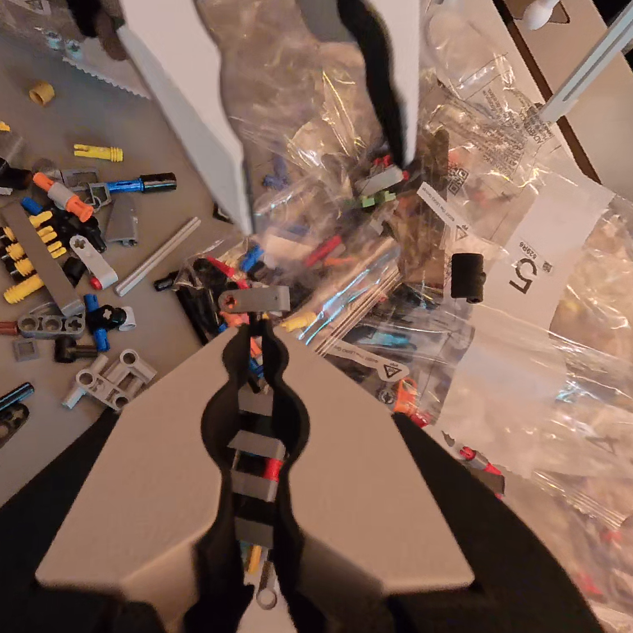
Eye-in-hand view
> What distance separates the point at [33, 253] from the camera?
Close to 0.16 metres.
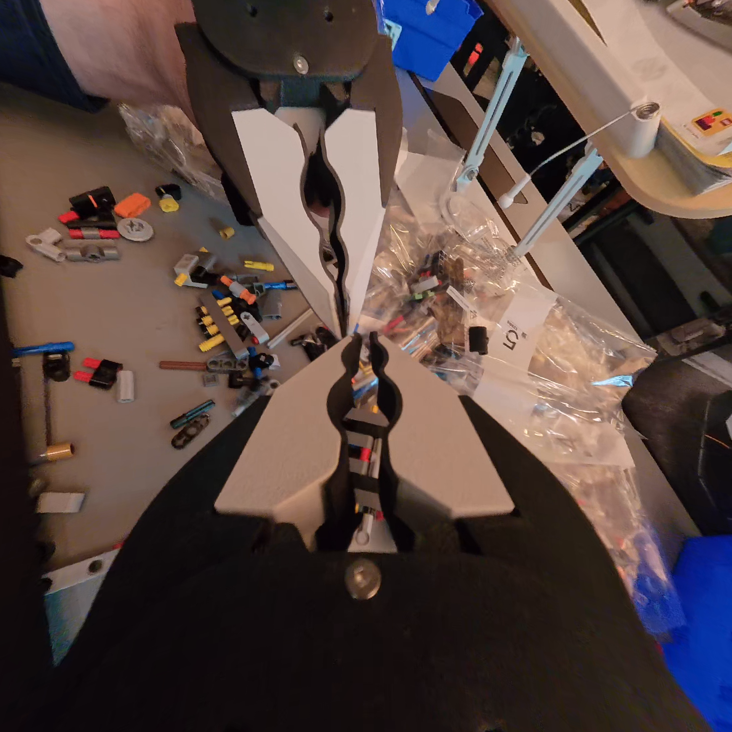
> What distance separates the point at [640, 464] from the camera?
Close to 0.34 metres.
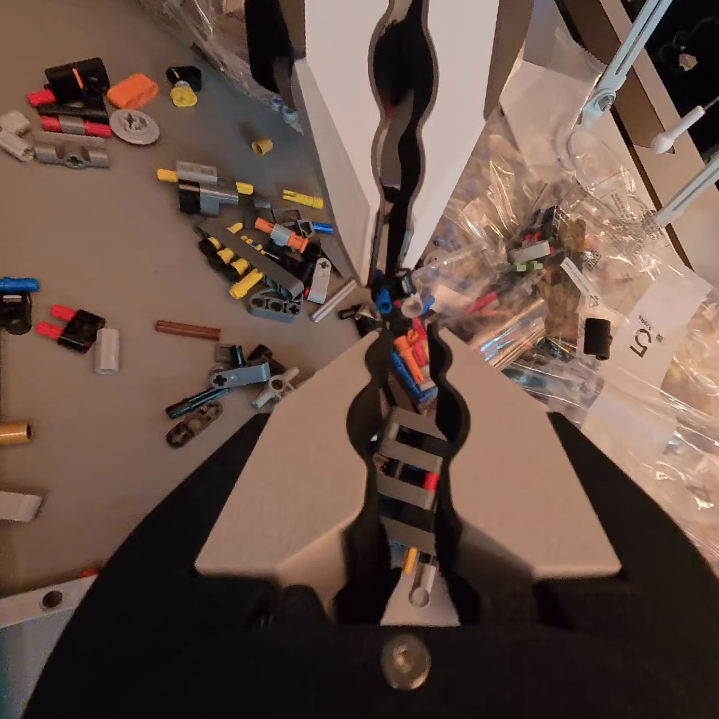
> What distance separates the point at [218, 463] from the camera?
Close to 0.08 metres.
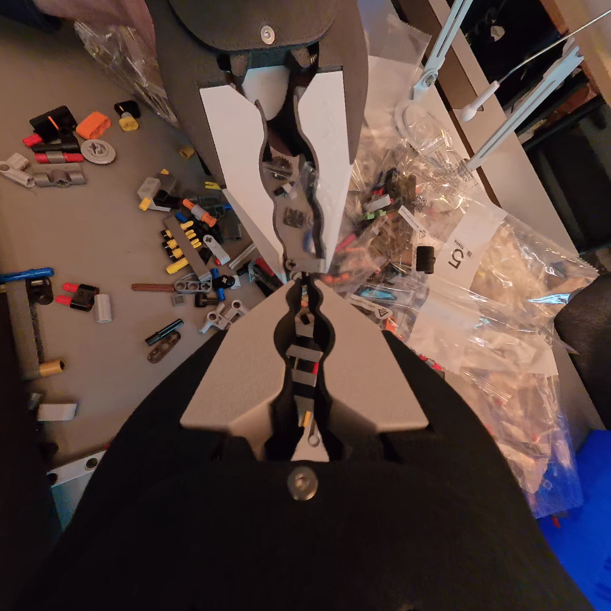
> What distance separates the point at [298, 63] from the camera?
Close to 0.12 metres.
